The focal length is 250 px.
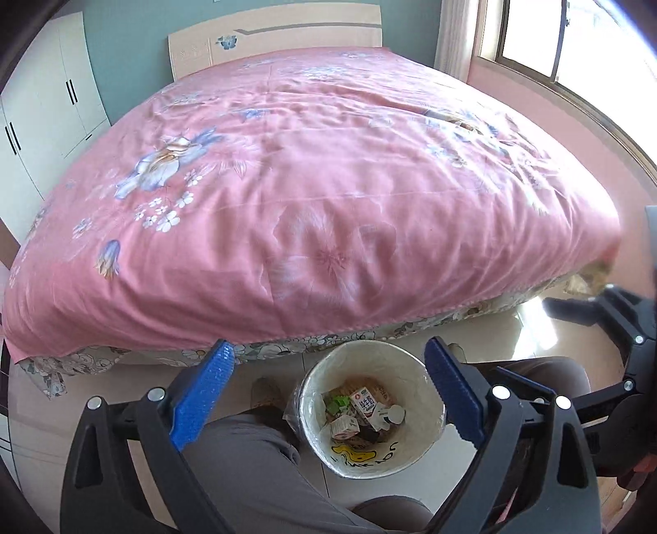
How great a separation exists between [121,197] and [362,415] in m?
0.71

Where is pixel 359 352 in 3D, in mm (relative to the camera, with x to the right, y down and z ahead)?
(54, 153, 465)

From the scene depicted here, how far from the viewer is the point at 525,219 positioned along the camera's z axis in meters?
0.28

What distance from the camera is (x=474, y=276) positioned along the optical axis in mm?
300

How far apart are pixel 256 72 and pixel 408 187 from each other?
1132 millimetres

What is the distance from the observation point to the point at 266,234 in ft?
0.84

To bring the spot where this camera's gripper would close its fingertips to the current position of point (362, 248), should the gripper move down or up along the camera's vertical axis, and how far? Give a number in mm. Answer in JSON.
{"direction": "up", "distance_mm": 61}

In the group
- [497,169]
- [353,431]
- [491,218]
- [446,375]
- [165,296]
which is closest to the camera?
[446,375]

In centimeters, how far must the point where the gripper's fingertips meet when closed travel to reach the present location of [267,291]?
15.0

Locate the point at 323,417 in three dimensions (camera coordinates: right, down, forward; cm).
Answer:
(-1.9, 33.1, 50.6)

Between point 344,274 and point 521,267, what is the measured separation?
11.10 inches

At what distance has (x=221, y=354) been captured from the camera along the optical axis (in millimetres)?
102

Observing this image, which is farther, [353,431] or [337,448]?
[353,431]

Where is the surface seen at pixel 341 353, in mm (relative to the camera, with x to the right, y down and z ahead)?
(18, 149, 448)

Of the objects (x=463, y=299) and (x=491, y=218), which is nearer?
(x=491, y=218)

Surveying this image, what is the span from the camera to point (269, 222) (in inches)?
10.19

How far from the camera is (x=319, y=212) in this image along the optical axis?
26.4cm

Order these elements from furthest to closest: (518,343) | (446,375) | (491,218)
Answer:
(518,343)
(491,218)
(446,375)

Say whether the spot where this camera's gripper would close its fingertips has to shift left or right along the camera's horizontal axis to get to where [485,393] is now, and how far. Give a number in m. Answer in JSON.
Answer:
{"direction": "right", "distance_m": 0.054}

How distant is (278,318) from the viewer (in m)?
0.29

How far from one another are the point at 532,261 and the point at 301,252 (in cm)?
35.6

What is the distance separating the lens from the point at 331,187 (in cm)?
27.8

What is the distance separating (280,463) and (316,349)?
22.7 cm

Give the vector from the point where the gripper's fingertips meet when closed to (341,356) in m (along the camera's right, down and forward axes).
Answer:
(0.018, 0.123, 0.328)

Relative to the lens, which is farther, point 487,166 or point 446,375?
point 487,166

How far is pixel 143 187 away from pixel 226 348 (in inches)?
14.82

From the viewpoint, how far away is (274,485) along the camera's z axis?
0.610 ft
